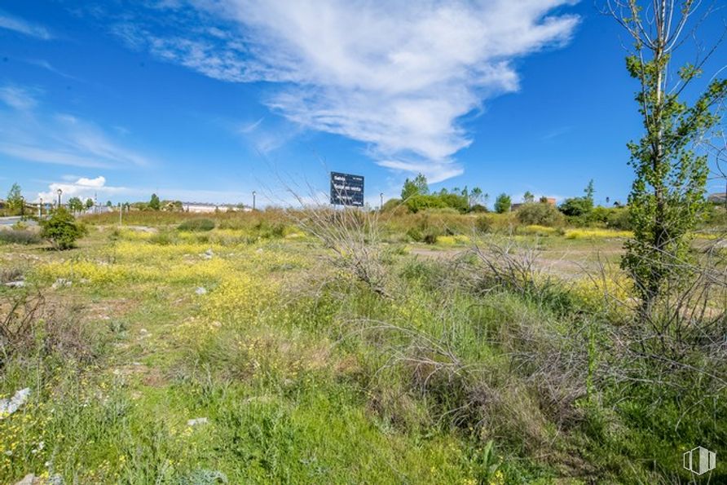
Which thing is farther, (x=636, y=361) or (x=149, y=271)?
(x=149, y=271)

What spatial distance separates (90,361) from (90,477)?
1.99 metres

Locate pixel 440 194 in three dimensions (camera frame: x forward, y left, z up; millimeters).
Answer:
(50812, -11187, 6984)

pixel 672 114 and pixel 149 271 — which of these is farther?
pixel 149 271

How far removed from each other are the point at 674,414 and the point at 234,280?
22.1 ft

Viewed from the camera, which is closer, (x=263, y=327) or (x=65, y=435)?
(x=65, y=435)

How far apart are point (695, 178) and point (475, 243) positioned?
2740 mm

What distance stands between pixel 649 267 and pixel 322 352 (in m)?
3.76

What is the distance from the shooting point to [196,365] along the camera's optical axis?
3.68 m

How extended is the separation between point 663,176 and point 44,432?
6650mm

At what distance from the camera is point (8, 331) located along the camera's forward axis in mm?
3395

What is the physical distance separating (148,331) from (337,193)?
141 inches

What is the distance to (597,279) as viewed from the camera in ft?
17.5

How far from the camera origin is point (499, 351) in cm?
368

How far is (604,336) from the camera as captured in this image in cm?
304

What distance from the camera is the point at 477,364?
2.92 m

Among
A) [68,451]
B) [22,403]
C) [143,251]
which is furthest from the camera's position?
[143,251]

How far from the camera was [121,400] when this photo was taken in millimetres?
2844

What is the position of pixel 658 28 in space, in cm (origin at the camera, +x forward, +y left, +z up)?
(466, -394, 286)

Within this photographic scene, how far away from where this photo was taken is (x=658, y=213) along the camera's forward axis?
450 cm

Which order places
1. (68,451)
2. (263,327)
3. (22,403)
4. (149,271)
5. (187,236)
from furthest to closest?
(187,236) → (149,271) → (263,327) → (22,403) → (68,451)

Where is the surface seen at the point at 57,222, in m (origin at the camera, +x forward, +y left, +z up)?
(12.98, 11.36, 0.76)

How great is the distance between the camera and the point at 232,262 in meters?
10.6
